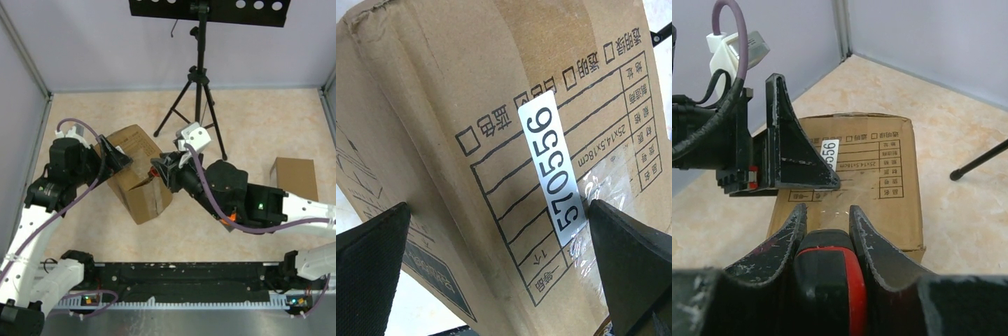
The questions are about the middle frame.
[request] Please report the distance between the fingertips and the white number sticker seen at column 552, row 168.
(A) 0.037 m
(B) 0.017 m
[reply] A
